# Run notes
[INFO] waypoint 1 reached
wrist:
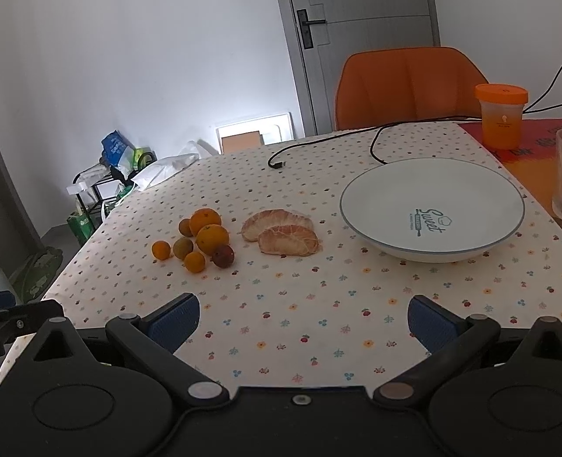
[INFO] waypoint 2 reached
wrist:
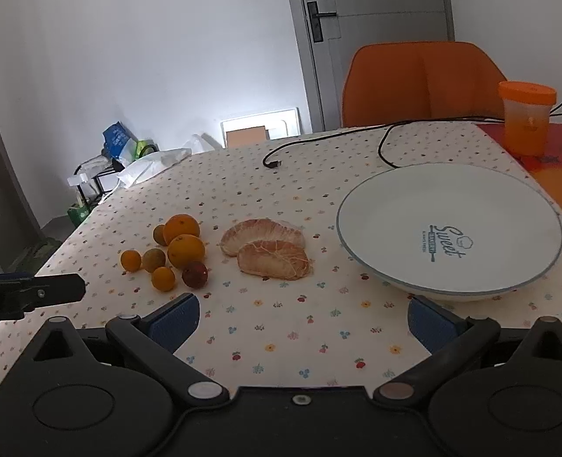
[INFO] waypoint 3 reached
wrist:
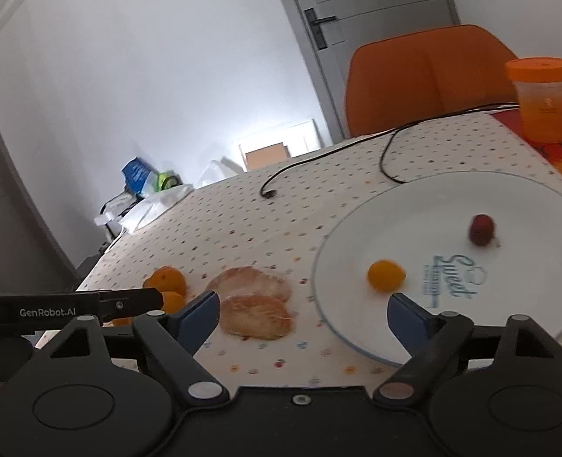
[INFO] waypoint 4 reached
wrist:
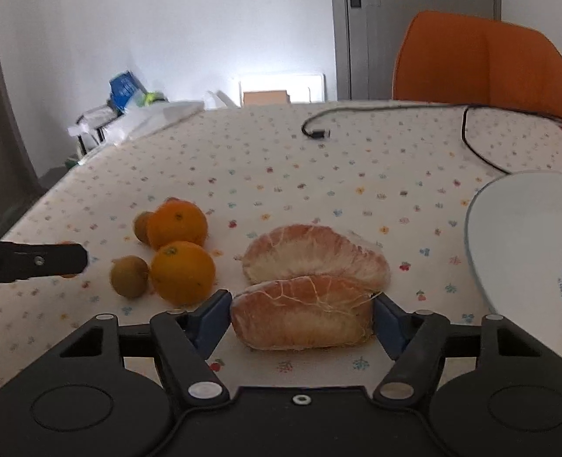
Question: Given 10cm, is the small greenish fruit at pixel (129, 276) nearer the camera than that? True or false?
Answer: False

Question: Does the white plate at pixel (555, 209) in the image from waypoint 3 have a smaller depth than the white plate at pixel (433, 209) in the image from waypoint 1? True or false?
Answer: True

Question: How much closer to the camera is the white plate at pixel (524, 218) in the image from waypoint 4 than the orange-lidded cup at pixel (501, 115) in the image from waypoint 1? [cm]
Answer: 26.2cm

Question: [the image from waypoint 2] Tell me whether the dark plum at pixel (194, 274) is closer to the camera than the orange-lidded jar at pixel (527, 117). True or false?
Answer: True

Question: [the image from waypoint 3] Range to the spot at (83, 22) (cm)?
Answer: 155.8cm

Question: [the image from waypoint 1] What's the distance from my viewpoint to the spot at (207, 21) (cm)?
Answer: 159.3cm

